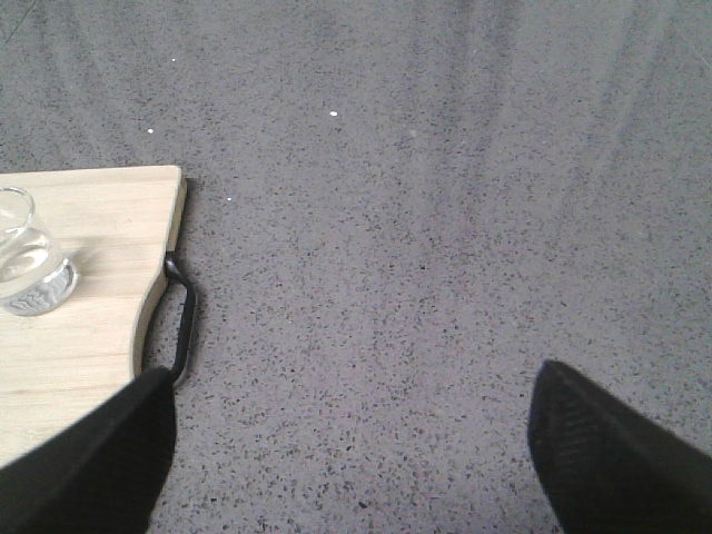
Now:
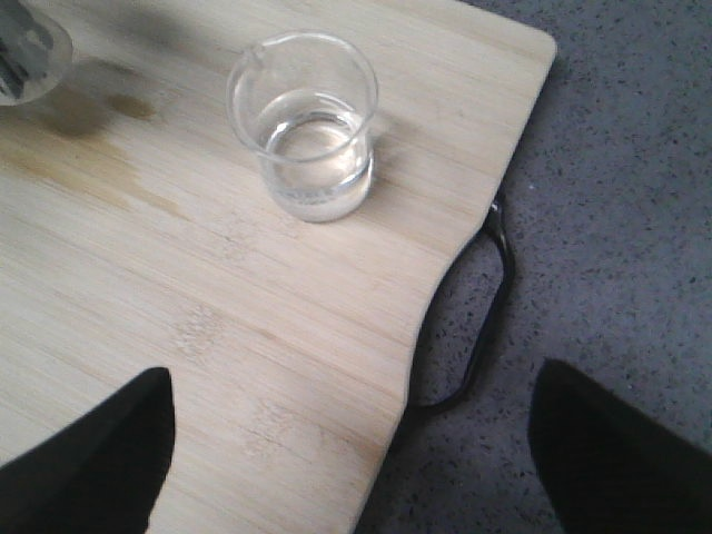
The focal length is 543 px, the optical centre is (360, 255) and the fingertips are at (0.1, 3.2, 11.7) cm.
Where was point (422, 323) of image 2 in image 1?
[135, 338]
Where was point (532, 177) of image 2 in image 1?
[196, 241]
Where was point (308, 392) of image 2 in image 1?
[60, 411]
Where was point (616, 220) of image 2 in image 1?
[255, 243]
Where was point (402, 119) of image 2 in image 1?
[90, 237]
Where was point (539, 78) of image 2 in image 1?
[173, 187]
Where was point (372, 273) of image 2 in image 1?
[91, 324]
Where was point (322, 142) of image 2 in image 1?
[30, 262]
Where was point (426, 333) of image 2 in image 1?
[149, 351]
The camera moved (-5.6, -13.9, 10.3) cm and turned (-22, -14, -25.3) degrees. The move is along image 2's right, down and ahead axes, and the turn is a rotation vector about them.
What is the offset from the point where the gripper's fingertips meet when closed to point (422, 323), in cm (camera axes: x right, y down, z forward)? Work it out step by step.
In image 1: (135, 338)
Lens distortion: small
Corrected for the turn = (135, 338) rotated by (22, 14, 25.3) degrees = (302, 59)
Shift in y = 59 − 323 = -264 px
Pixels from centre = 59 − 255 = -196 px
Depth = (focal length × move down − pixels from centre × move ahead) / shift = (543 × (-13.9) − (-196) × 10.3) / (-264) = (-7547.7 − (-2018.8)) / (-264) = -5528.9 / (-264) = 20.9 cm
Right of the camera = (x − centre x) × depth / focal length = (422 − 360) × 20.9 / 543 = 2.4 cm
Down from the camera = (y − centre y) × depth / focal length = (323 − 255) × 20.9 / 543 = 2.6 cm
From the fingertips = (right, down, depth) − fingertips = (2.4, 2.6, 20.9) − (0.1, 3.2, 11.7) = (2.3, -0.6, 9.2) cm
Between the fingers? no
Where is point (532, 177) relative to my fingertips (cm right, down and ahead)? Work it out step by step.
In image 1: (196, 241)
Lens distortion: small
Corrected for the turn = (196, 241) rotated by (22, 14, 25.3) degrees = (392, -16)
Shift in y = -16 − 177 = -193 px
Pixels from centre = -16 − 255 = -271 px
Depth = (focal length × move down − pixels from centre × move ahead) / shift = (543 × (-13.9) − (-271) × 10.3) / (-193) = (-7547.7 − (-2791.3)) / (-193) = -4756.4 / (-193) = 24.6 cm
Right of the camera = (x − centre x) × depth / focal length = (532 − 360) × 24.6 / 543 = 7.8 cm
Down from the camera = (y − centre y) × depth / focal length = (177 − 255) × 24.6 / 543 = -3.5 cm
From the fingertips = (right, down, depth) − fingertips = (7.8, -3.5, 24.6) − (0.1, 3.2, 11.7) = (7.7, -6.7, 12.9) cm
Between the fingers? no
